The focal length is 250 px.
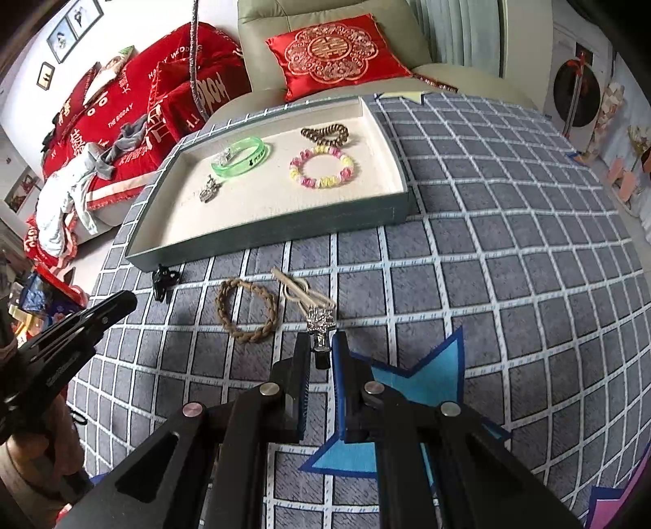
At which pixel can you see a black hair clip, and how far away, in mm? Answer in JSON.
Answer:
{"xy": [165, 280], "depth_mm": 219}

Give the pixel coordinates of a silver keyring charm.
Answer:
(321, 325)

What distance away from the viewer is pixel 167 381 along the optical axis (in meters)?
0.18

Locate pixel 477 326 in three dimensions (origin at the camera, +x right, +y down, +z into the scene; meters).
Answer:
(0.109, 0.033, 0.145)

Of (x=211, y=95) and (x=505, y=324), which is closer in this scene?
(x=505, y=324)

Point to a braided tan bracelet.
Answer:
[248,309]

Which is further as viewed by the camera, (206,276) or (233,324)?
(206,276)

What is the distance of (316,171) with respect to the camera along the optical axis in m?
0.25

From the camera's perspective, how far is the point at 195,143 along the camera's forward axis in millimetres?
318

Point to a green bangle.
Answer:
(242, 161)

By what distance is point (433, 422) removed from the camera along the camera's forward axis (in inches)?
2.41

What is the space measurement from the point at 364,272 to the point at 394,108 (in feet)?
0.95

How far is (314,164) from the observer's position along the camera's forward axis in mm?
255

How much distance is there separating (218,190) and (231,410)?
275mm

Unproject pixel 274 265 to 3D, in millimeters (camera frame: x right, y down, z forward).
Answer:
(-37, -10, 206)

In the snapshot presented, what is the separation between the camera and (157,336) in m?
0.20

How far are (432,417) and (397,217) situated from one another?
15.9 cm

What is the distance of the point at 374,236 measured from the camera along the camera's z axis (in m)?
0.20

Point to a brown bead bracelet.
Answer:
(326,134)

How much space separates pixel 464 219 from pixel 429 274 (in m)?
0.07

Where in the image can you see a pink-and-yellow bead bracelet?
(321, 168)

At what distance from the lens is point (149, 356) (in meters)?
0.19

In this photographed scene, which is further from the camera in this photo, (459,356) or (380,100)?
(380,100)
